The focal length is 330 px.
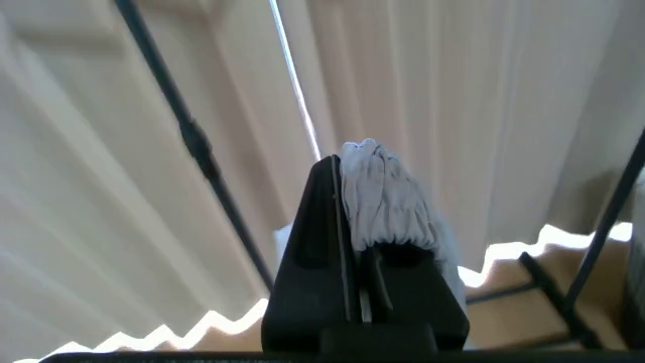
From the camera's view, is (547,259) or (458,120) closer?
(458,120)

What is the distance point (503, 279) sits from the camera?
1.03m

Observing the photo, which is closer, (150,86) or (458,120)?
(150,86)

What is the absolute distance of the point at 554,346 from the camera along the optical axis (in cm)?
86.4

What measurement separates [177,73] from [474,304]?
1.02 meters

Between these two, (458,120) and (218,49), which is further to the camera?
(458,120)

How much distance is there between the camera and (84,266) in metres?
0.90

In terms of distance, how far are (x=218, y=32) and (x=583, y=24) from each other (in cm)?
70.4

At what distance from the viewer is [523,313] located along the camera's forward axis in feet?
3.12

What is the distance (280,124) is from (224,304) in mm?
689

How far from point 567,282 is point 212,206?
41.45 inches

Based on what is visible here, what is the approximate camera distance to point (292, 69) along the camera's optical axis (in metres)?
0.57

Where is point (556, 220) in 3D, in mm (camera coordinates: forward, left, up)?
(998, -735, -128)

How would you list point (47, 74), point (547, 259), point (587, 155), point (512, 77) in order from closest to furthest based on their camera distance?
point (47, 74)
point (512, 77)
point (587, 155)
point (547, 259)

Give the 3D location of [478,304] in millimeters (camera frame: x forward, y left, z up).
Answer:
(1004, -495, -386)

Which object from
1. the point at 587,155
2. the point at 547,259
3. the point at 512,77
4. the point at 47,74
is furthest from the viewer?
the point at 547,259

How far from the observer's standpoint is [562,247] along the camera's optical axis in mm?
1068

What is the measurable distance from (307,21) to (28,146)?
0.64m

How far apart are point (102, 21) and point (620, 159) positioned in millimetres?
1204

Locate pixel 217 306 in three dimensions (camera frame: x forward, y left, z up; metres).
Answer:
(1.079, 0.332, -0.419)

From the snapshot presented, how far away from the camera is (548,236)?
41.33 inches

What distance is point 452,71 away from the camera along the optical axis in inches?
25.93

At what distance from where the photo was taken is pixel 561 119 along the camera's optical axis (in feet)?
2.52
